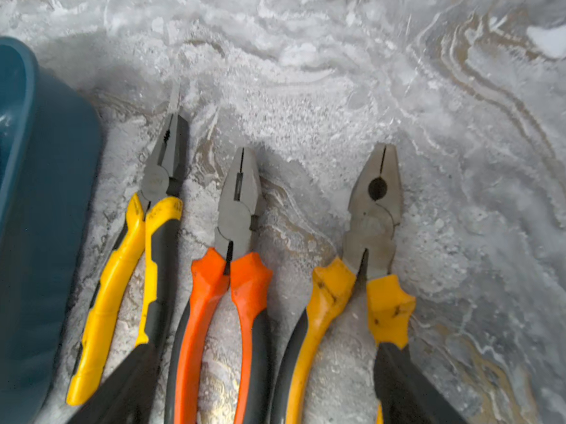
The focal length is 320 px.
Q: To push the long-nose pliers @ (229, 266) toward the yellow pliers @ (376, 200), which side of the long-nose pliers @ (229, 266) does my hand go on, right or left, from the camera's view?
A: left
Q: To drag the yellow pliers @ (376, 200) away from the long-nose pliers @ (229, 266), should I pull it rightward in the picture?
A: yes
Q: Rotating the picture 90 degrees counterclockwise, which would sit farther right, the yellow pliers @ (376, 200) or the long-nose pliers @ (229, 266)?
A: the long-nose pliers
